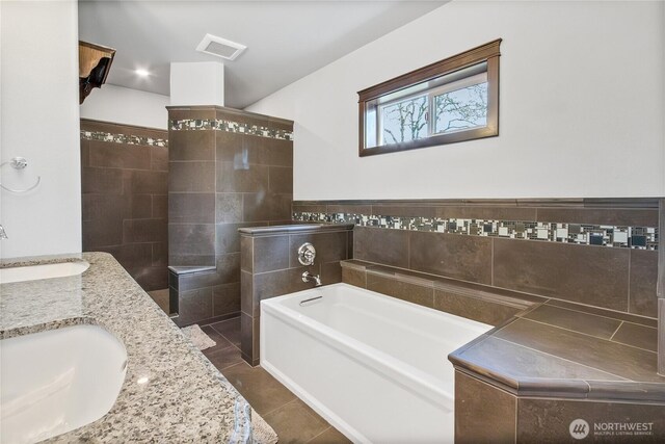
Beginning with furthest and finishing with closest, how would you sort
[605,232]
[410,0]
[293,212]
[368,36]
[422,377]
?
1. [293,212]
2. [368,36]
3. [410,0]
4. [605,232]
5. [422,377]

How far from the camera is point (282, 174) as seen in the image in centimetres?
368

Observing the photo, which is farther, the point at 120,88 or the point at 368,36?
the point at 120,88

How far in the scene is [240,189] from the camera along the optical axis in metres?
3.35

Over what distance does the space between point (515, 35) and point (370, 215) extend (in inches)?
63.6

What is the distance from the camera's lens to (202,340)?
9.09ft

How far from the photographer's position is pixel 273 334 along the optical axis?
2.23 meters

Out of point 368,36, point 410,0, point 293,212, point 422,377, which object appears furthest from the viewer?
point 293,212

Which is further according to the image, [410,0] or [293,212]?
[293,212]

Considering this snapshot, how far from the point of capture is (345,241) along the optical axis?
290cm

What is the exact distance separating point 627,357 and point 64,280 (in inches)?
83.6

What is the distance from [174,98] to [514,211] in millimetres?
3431

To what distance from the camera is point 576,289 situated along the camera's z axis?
169cm

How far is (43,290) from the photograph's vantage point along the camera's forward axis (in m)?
1.05

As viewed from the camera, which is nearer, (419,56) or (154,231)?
(419,56)

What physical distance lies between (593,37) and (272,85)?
3133 millimetres

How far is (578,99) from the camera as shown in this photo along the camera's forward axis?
1667mm

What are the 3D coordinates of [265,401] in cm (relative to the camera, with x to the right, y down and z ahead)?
(-42, 112, 192)

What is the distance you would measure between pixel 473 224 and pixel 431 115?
3.03 feet

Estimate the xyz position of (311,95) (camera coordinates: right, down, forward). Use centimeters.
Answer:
(-24, -142, 345)

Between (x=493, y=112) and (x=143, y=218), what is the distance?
4061 millimetres

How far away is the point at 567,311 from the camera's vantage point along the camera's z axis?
1.59 metres

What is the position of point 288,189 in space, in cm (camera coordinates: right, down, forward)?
(-54, -39, 373)
